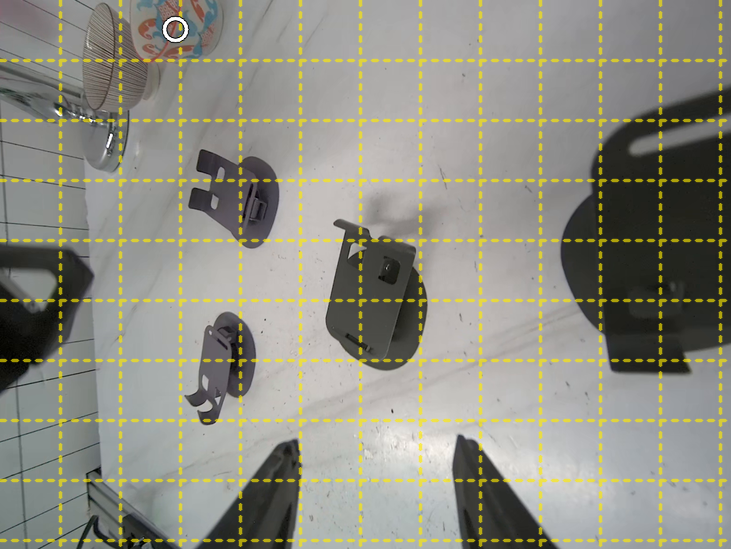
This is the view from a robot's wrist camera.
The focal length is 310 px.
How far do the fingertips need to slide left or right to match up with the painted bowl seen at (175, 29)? Left 19.1 cm
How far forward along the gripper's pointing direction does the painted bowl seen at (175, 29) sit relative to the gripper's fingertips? 30.0 cm
